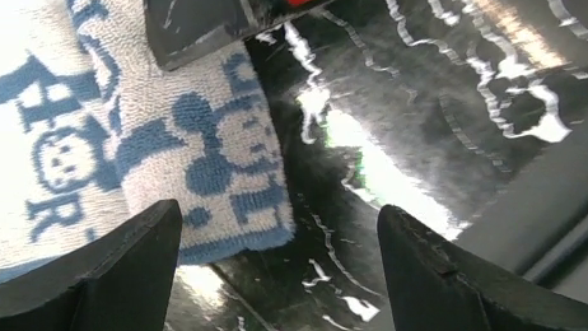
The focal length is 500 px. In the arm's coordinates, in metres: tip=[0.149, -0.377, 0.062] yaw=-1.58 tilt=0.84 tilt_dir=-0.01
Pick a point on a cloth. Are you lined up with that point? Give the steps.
Cloth: pixel (33, 126)
Going straight down, the gripper lands at: (279, 217)
Error right in the picture ≈ -0.097 m
Error up in the picture ≈ 0.029 m
Picture right, in the arm's axes = (cos(yaw), sin(yaw)) = (cos(-1.58), sin(-1.58)) = (-0.009, -1.000)
Picture up, in the arm's axes = (-sin(yaw), cos(yaw)) = (1.000, -0.009)
Move = error right × picture right + error up × picture up = -0.097 × (-0.009, -1.000) + 0.029 × (1.000, -0.009) = (0.030, 0.097) m
Goal = tip + move = (0.149, -0.377) + (0.030, 0.097) = (0.179, -0.280) m
Distance to move = √(0.030² + 0.097²) = 0.102 m
Lined up (within 0.02 m)? 0.102 ≥ 0.02, so no
